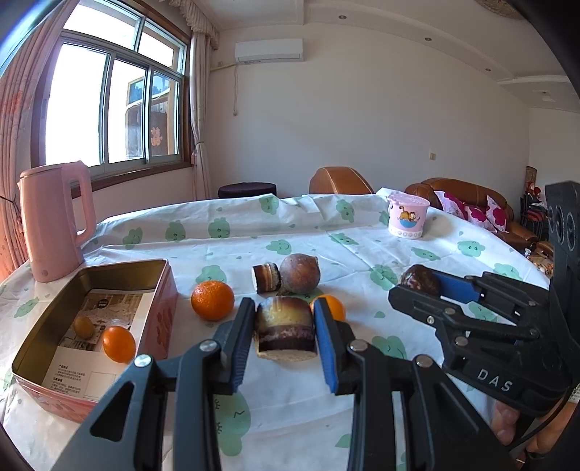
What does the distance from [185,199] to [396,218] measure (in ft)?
7.047

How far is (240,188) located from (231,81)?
55.04 inches

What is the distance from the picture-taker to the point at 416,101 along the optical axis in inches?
77.31

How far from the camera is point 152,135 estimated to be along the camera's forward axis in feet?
5.125

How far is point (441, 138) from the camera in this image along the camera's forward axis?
2.116 metres

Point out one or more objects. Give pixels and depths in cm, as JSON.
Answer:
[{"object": "layered brown-and-yellow chunk", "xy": [285, 328], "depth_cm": 10.2}, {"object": "tablecloth", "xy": [363, 254], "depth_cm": 36.1}]

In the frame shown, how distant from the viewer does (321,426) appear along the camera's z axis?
4.47 inches

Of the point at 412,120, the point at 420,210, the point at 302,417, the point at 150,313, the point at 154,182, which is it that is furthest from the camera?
the point at 412,120

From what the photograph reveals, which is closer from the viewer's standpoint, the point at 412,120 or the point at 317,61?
the point at 317,61

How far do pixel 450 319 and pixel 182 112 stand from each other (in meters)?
2.567

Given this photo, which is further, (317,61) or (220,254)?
(317,61)

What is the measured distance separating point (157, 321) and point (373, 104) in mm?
2849

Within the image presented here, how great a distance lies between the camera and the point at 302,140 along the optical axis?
232.3 centimetres

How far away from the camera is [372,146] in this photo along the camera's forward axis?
2287 mm

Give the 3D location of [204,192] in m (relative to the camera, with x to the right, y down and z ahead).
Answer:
(-0.866, -0.605, 2.261)

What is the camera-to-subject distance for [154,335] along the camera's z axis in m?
0.150

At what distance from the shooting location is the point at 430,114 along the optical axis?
6.587ft

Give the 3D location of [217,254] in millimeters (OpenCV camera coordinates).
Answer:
(-111, 10, 361)
